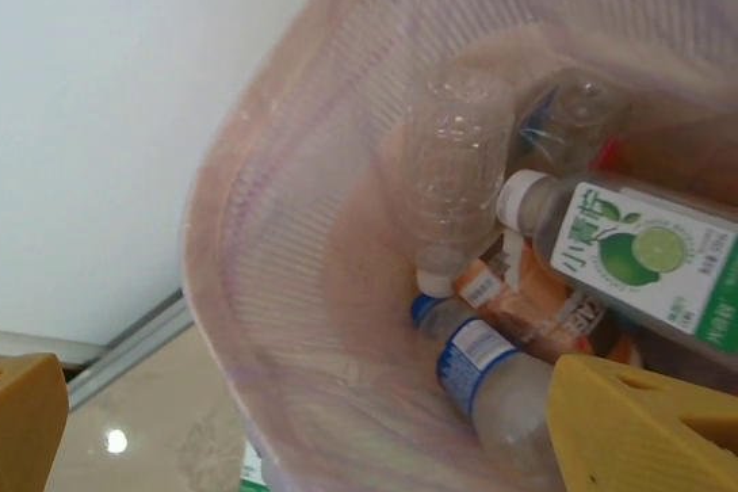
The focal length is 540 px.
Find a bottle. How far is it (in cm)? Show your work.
Pixel: (496, 382)
Opposite edges: (463, 414), (542, 362)
Apparent size = sqrt((542 - 463)^2 + (414 - 362)^2) = 95 px
Physical size ≈ 5.4 cm
Depth = focal length * physical size / apparent size = 540 * 5.4 / 95 = 30.7 cm
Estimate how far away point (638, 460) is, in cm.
7.0
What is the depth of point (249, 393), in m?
0.21
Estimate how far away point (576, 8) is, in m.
0.27
